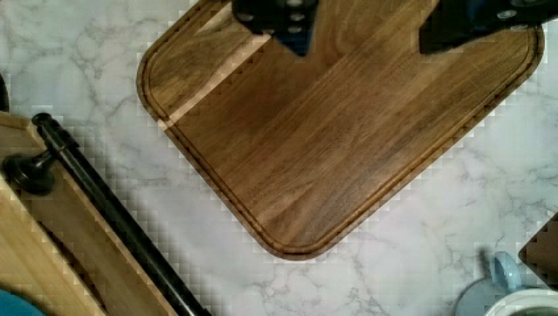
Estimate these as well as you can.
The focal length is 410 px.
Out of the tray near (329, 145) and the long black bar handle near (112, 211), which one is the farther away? the tray
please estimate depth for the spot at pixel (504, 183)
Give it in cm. 44.0 cm
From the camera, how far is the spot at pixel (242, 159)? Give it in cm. 45.7 cm
